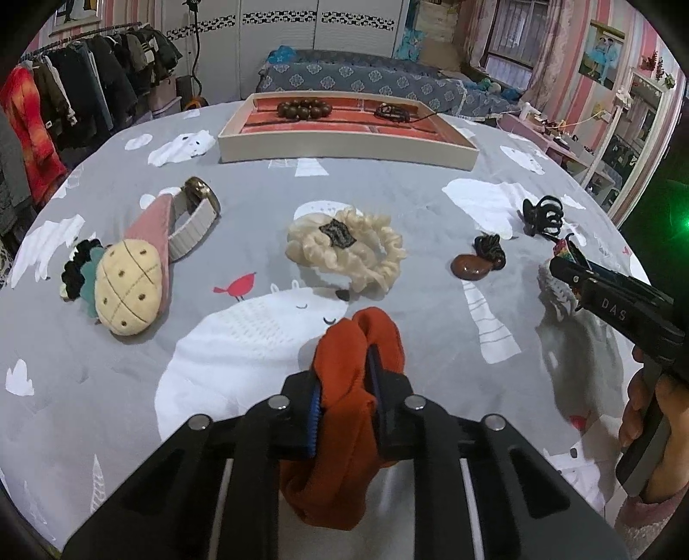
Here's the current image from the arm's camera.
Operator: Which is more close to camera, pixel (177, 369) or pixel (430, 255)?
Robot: Pretty sure it's pixel (177, 369).
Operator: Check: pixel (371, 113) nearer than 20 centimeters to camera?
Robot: No
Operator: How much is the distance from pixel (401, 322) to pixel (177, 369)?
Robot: Just about 14.3 centimeters.
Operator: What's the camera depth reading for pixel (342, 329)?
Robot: The depth is 11.5 centimeters.
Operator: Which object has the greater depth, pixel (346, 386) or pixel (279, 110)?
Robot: I'd go with pixel (279, 110).
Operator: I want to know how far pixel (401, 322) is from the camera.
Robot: Pixel (401, 322) sits about 16.4 centimeters away.
